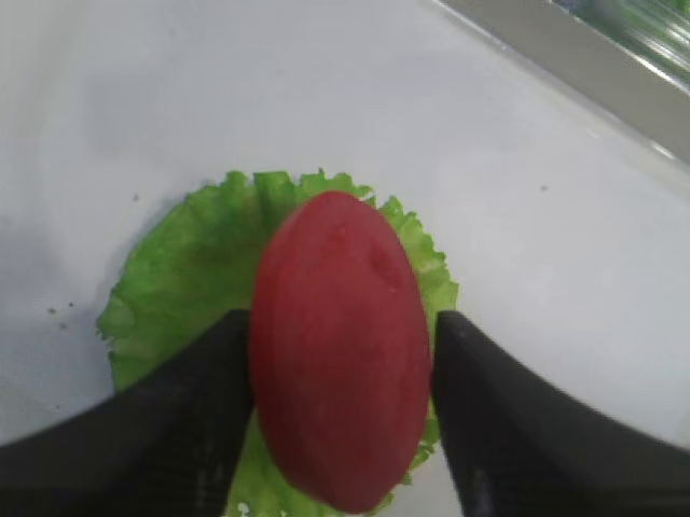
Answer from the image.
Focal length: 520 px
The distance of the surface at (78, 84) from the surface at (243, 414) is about 14.6cm.
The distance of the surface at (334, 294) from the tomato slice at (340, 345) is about 1.1cm.
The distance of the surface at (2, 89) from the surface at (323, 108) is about 11.5cm.
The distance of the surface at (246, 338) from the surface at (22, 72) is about 15.1cm.
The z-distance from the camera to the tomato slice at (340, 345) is 11.4cm.
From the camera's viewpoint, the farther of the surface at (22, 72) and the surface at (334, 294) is the surface at (22, 72).
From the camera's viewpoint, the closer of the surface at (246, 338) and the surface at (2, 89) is the surface at (246, 338).
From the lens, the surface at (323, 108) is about 20.1cm away.
